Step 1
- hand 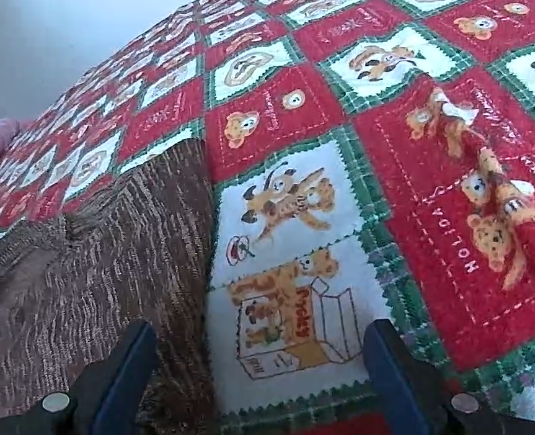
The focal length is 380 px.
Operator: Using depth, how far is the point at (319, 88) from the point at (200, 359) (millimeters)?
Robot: 188 millimeters
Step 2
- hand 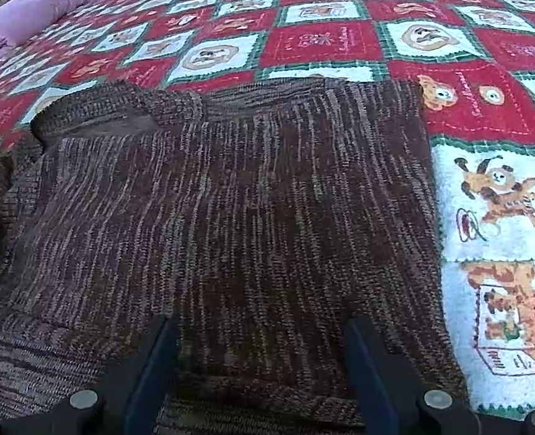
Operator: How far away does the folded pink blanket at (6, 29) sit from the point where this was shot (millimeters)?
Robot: 769 millimeters
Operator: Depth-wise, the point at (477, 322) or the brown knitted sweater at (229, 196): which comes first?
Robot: the point at (477, 322)
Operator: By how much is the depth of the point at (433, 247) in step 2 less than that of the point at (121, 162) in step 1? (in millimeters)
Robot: 199 millimeters
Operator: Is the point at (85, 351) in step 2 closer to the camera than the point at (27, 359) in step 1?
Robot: yes
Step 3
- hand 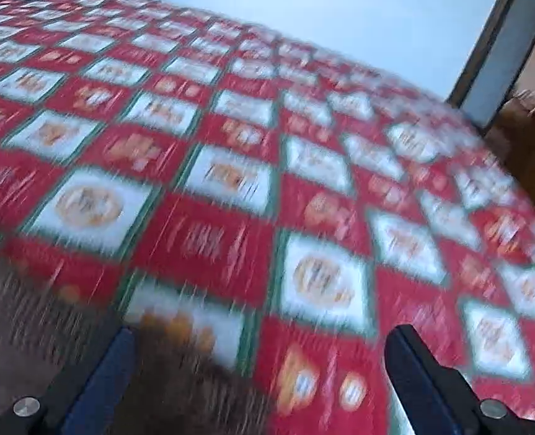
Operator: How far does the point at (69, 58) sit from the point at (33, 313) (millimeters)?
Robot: 448 millimeters
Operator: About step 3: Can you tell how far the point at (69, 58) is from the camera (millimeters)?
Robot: 480 millimeters
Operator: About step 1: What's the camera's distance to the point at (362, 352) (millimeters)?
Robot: 119 millimeters
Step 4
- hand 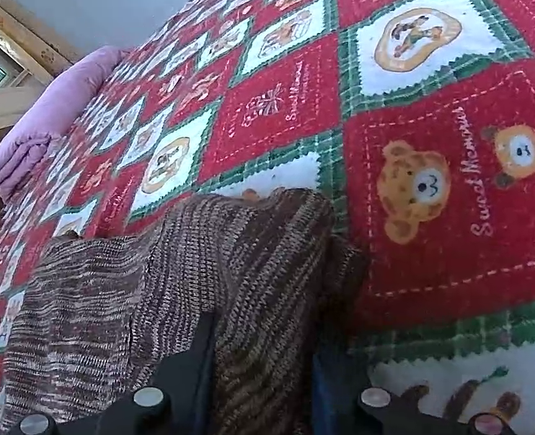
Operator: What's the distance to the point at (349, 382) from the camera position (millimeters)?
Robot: 78 millimeters
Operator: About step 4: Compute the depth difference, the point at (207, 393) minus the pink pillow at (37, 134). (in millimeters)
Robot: -835 millimeters
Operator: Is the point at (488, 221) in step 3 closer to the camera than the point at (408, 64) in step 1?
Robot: no
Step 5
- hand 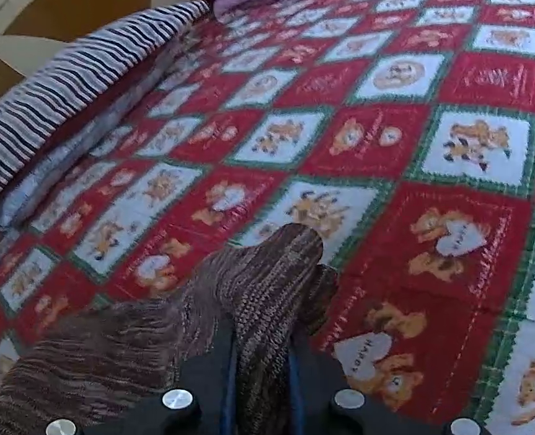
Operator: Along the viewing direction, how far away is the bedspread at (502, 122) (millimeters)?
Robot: 240 millimeters
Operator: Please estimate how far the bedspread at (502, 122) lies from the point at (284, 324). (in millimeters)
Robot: 243 millimeters
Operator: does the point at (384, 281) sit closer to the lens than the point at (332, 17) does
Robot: yes
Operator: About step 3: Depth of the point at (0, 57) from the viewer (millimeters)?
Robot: 429 millimeters
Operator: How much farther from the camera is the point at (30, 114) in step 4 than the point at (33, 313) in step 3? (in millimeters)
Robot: 794 millimeters
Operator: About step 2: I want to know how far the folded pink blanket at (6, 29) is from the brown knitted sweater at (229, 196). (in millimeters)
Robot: 1054 millimeters
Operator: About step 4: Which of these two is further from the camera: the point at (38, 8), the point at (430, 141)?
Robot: the point at (38, 8)
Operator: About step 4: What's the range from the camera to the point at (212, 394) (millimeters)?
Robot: 79 millimeters
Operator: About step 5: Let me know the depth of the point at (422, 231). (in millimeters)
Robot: 210 millimeters
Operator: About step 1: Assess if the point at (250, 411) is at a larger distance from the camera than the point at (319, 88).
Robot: no
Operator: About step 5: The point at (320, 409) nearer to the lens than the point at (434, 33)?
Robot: yes
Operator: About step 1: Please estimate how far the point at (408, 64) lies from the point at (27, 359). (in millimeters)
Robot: 298 millimeters
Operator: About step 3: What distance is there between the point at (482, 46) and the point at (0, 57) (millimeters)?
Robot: 2225 millimeters
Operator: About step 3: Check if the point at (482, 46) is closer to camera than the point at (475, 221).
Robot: no
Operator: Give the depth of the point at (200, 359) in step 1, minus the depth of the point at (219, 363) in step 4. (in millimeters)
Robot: 57 millimeters
